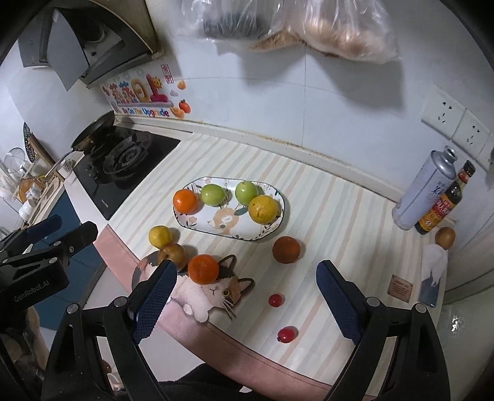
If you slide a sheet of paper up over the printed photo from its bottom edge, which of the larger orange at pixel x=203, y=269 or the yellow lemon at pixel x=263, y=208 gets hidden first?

The larger orange.

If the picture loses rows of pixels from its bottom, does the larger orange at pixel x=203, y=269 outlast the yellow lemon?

No.

